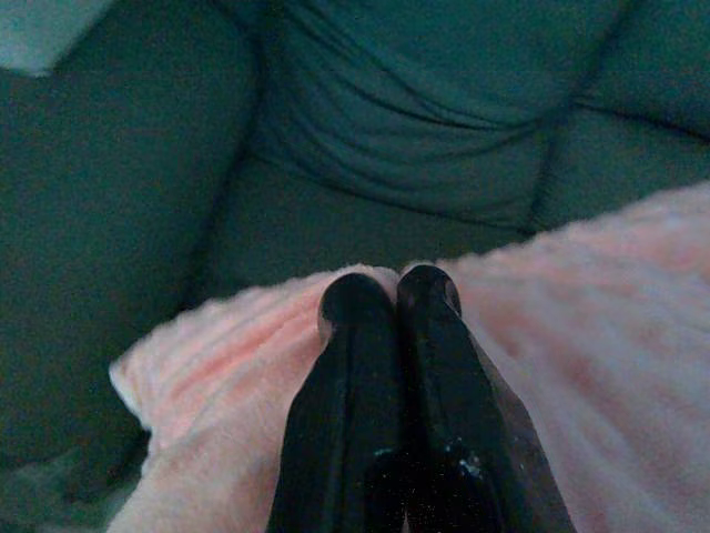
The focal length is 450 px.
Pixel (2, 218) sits 11.7 in from the camera.
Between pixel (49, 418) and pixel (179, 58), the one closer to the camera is pixel (49, 418).
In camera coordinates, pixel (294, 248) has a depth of 22.1 in.
